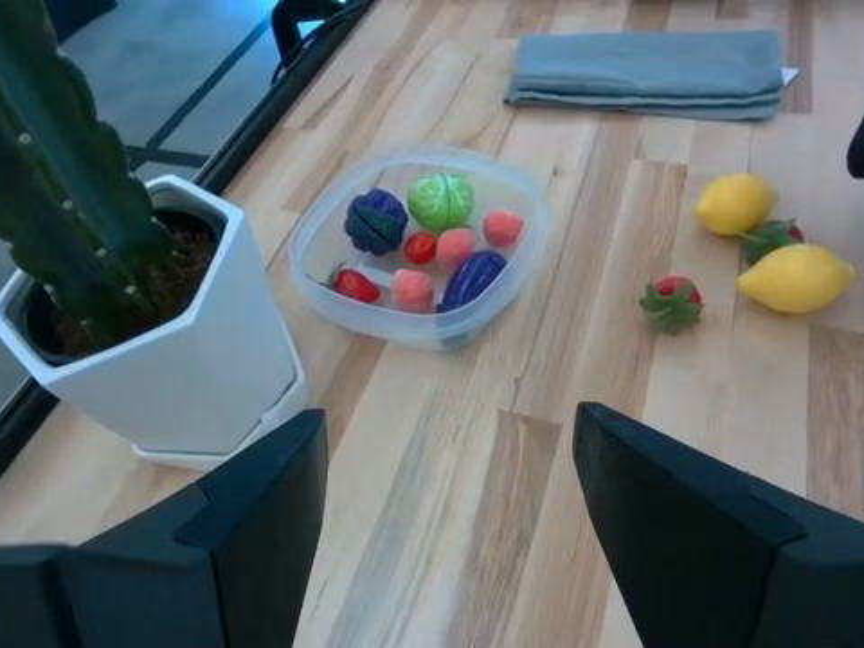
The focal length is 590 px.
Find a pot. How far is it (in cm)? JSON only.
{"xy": [182, 333], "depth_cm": 27.6}
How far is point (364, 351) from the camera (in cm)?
42.1
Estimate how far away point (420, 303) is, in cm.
41.4
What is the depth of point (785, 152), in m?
0.465
